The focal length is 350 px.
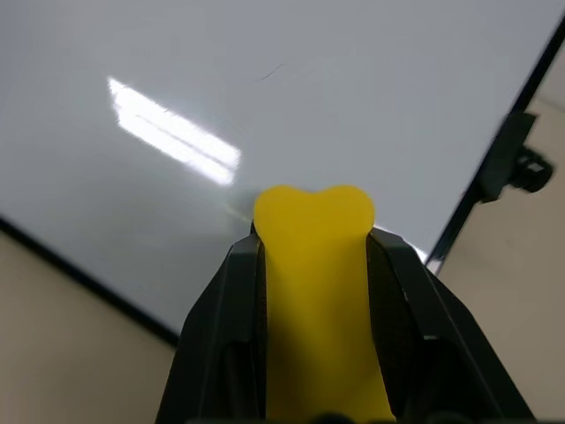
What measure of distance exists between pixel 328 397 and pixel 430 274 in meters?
0.039

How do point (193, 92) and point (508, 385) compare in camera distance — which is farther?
point (193, 92)

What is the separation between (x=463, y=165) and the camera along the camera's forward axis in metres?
0.118

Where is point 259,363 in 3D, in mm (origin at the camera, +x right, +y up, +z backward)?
(-4, -29, -66)

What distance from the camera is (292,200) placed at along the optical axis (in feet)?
0.321

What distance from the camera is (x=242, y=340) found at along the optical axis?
0.061 meters

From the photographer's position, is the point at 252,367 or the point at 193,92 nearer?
the point at 252,367

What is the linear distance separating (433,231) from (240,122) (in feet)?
0.244

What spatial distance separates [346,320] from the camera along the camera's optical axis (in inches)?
3.44

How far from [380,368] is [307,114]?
0.271 ft

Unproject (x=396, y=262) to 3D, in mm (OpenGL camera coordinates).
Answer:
(26, -11, -75)

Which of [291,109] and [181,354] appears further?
[291,109]

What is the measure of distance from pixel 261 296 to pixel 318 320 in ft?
0.062

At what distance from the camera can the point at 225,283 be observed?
0.072m

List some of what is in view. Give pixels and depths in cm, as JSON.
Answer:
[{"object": "eraser", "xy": [316, 292], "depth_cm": 8.9}]

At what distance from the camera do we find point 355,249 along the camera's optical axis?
9.3cm

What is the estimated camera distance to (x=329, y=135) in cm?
12.0

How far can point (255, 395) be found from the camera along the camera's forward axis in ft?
0.216
